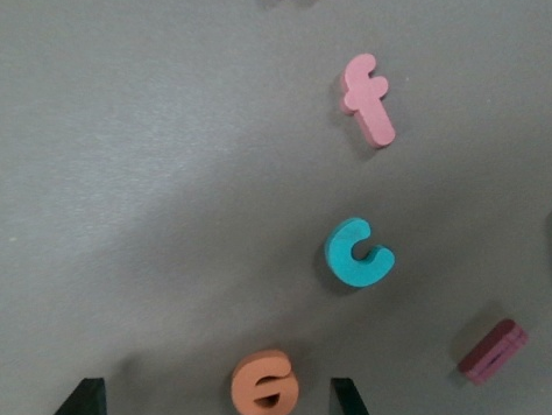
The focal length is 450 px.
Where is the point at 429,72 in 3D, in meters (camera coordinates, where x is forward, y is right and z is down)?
(0.174, 0.057, -0.050)

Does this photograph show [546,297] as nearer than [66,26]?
No

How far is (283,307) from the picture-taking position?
172 mm

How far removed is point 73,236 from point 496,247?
0.162 meters

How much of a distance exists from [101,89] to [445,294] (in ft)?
0.496

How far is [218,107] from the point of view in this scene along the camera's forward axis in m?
0.167

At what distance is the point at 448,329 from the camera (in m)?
0.179

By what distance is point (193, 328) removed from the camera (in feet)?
0.553

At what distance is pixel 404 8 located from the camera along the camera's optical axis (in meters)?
0.172

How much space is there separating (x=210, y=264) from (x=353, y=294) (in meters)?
0.056

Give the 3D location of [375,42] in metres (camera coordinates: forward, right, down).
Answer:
(0.172, 0.037, -0.061)

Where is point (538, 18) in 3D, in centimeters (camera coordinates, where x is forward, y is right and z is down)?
(17.8, 9.8, -7.1)

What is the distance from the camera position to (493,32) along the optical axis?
0.578ft

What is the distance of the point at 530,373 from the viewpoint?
7.20 inches

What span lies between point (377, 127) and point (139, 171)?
0.089 metres

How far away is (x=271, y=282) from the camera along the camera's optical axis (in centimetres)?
17.1

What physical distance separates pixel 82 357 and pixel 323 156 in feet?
0.389

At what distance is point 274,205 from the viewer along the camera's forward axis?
0.170 meters

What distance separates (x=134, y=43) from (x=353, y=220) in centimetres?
10.3
